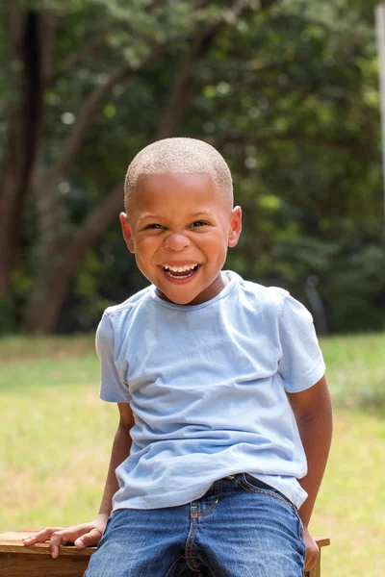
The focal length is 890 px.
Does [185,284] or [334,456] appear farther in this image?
[334,456]

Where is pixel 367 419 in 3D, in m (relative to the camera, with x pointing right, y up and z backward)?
(1.41, -1.06, -7.16)

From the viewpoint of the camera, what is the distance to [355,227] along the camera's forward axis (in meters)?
26.5

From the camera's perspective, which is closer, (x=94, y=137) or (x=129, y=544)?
(x=129, y=544)

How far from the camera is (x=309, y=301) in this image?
92.3ft

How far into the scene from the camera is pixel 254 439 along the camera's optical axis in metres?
1.91

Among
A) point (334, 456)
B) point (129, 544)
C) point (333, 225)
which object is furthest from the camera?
point (333, 225)

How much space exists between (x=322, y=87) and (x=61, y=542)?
1509cm

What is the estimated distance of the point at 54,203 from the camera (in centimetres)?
1739

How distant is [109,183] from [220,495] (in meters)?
17.7

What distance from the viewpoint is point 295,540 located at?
1.87 m

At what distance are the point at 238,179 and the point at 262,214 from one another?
3.49 feet

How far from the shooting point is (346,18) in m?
13.1

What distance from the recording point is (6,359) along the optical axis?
1225 centimetres

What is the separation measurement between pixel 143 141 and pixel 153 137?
14.7 inches

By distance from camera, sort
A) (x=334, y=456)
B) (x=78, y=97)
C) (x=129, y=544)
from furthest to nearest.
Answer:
1. (x=78, y=97)
2. (x=334, y=456)
3. (x=129, y=544)

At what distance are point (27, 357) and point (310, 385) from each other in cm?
1086

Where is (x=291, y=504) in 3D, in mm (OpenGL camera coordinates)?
(215, -470, -1927)

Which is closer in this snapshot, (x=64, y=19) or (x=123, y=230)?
(x=123, y=230)

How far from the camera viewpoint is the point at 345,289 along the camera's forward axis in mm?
27484

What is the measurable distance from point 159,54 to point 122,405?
14448 mm

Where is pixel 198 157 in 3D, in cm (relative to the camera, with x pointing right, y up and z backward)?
(1, 30, -199)

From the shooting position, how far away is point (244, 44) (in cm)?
1628
